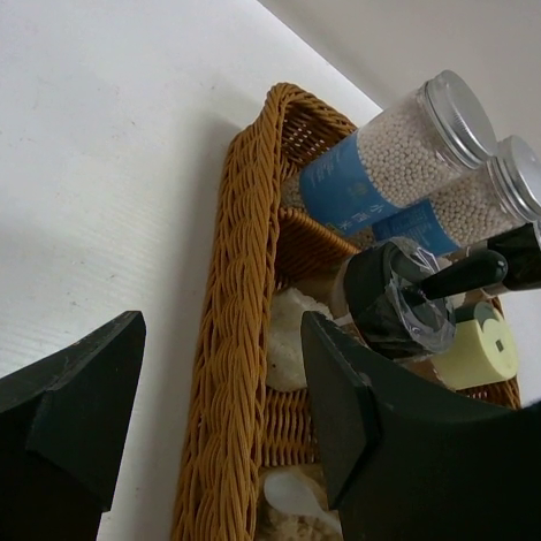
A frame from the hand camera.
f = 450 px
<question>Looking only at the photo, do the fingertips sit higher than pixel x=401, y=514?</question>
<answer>yes</answer>
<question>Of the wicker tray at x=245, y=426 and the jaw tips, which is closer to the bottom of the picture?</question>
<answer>the wicker tray at x=245, y=426</answer>
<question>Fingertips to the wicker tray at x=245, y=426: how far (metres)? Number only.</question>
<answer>0.072</answer>
